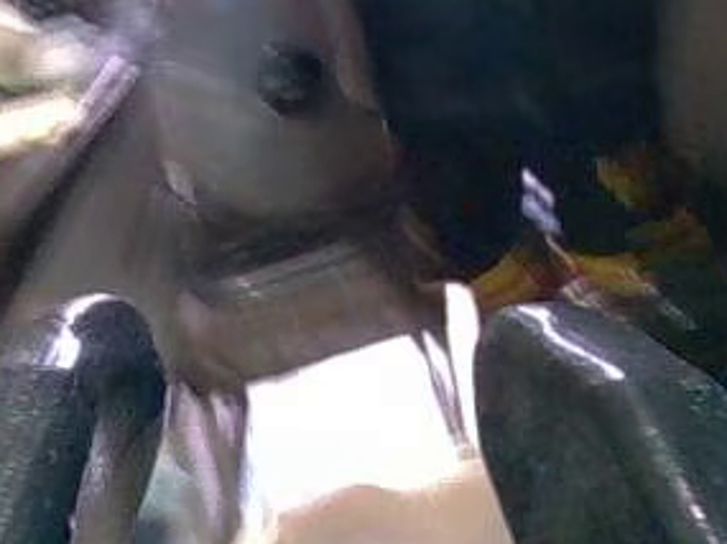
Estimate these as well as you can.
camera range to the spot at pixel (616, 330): 92 millimeters.
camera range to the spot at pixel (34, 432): 70 millimeters.
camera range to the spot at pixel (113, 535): 81 millimeters.
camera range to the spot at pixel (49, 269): 790 millimeters.
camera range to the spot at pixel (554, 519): 88 millimeters.
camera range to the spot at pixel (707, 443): 74 millimeters.
